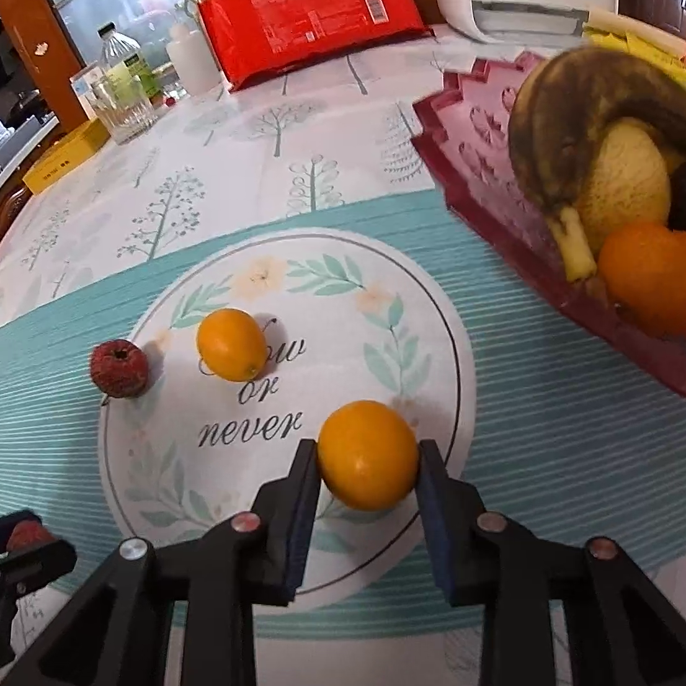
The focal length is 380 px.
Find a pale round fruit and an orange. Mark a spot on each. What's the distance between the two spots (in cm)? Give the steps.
Pale round fruit: pixel (629, 186), depth ≈ 11.4 cm
Orange: pixel (366, 446), depth ≈ 10.1 cm
Gap in the image plane ≈ 13.9 cm
Depth gap = 11.4 - 10.1 = 1.3 cm
Straight-line distance = √(gap in the image plane² + depth gap²) = √(13.9² + 1.3²) = 14.0 cm
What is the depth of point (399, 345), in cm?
17.0
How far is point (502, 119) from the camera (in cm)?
18.2
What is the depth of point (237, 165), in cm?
28.2
